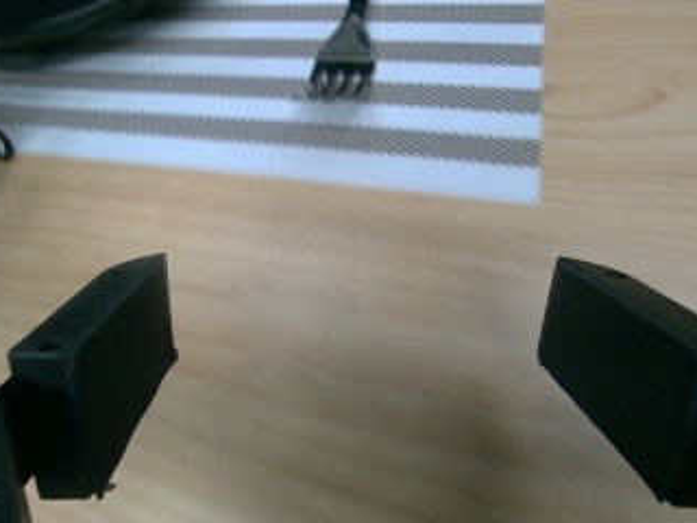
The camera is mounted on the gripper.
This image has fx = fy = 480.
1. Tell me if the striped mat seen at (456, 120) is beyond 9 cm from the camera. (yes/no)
Yes.
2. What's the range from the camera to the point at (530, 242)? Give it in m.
0.144
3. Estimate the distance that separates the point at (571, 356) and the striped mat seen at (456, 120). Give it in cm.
9.7
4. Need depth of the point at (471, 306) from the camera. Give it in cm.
13.9
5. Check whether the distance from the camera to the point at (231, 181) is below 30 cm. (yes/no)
Yes.
